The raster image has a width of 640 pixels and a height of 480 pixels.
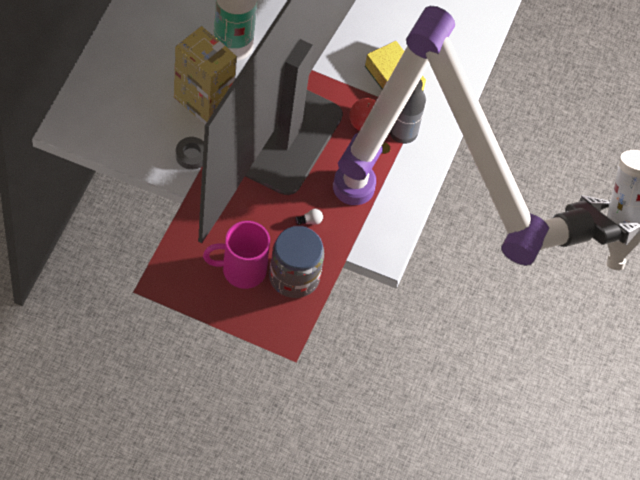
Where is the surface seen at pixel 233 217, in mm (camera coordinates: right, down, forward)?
(-155, -40, 3406)

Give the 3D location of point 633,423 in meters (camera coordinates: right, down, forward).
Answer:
(0.668, 0.391, 4.057)

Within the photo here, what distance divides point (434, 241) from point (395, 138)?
75.8 centimetres

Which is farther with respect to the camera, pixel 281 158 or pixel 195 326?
pixel 195 326

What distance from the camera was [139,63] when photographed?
11.642 feet

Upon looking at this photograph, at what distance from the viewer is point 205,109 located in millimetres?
3450

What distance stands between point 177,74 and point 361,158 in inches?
15.16

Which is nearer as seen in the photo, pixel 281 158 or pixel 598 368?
pixel 281 158

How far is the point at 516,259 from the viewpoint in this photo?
299.8cm

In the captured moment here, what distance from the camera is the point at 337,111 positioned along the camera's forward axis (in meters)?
3.522

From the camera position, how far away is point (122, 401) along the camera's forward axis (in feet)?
13.065

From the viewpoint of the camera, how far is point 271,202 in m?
3.428

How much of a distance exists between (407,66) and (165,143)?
0.615m

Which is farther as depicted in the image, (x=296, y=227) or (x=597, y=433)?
(x=597, y=433)

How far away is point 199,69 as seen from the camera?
3361 mm

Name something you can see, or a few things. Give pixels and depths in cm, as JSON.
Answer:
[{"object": "mug", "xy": [243, 254], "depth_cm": 336.7}, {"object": "monitor", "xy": [272, 111], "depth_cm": 333.1}]

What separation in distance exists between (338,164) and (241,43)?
33.7 cm

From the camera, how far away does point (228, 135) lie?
10.185ft
